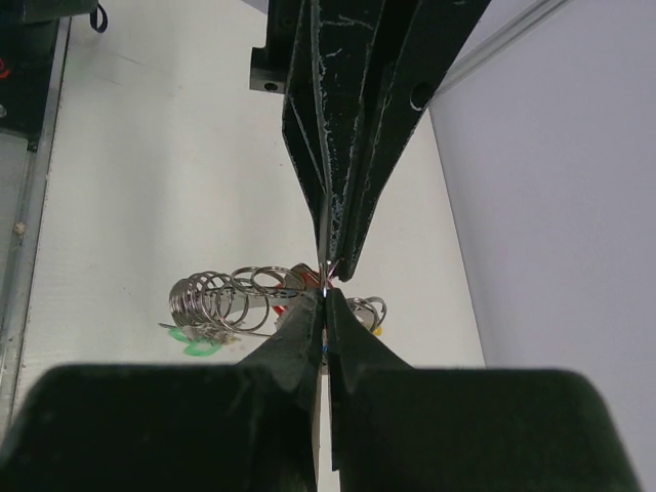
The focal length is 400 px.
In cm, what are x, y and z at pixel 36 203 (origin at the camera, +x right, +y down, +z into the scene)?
(-27.3, -4.2, 36.7)

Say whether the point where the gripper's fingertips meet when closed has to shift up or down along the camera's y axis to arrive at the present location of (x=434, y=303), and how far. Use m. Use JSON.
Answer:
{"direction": "down", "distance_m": 0.079}

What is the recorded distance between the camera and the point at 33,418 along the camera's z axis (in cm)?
3.1

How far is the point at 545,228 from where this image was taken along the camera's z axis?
2.349ft

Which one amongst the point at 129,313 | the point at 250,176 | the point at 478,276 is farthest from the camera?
the point at 478,276

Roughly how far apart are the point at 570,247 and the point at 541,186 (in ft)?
0.416

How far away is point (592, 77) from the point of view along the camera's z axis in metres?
0.687

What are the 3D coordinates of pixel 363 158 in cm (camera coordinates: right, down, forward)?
(1.2, -3.3, 14.5)

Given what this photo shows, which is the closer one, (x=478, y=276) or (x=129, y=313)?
(x=129, y=313)

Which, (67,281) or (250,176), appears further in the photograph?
(250,176)

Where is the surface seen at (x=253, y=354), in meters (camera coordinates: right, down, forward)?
(-0.016, 0.023, 0.085)

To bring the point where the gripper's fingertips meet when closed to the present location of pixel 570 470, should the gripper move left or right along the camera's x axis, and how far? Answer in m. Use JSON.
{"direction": "right", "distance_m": 0.019}

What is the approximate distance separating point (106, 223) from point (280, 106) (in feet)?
1.079

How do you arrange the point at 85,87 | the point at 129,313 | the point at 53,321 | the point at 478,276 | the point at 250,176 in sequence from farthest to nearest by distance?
the point at 478,276 > the point at 250,176 > the point at 85,87 > the point at 129,313 > the point at 53,321

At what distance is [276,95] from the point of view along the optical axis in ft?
2.028

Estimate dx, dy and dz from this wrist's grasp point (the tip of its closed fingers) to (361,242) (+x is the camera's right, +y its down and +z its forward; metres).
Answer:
(0.014, -0.020, 0.010)

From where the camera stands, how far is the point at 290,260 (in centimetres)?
53.3

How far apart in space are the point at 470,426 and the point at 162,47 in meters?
0.597

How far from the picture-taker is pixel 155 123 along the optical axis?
1.544ft

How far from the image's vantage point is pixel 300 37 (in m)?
0.139

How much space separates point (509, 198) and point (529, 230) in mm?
77

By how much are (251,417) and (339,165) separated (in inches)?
4.72

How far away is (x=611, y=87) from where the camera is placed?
0.664 m

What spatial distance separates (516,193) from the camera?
30.22 inches

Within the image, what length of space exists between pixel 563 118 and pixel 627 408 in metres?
0.493

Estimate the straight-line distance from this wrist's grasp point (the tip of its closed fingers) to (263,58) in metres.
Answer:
0.109
